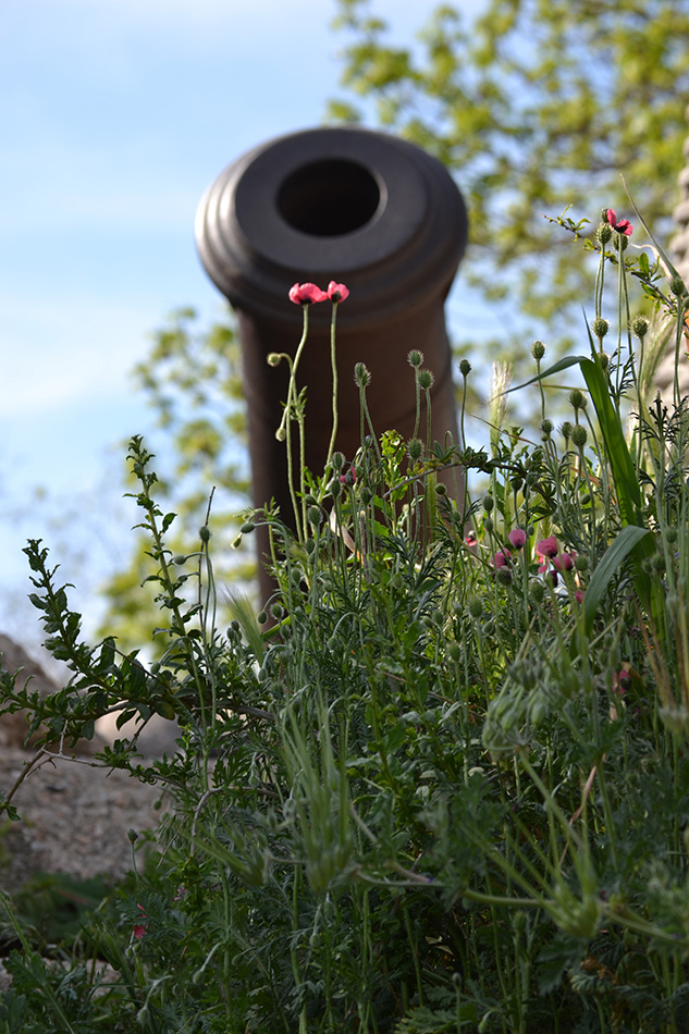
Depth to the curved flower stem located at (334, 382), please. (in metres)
1.24 m
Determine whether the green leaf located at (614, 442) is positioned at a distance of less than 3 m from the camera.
yes
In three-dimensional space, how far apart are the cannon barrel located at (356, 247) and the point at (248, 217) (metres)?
0.19 m
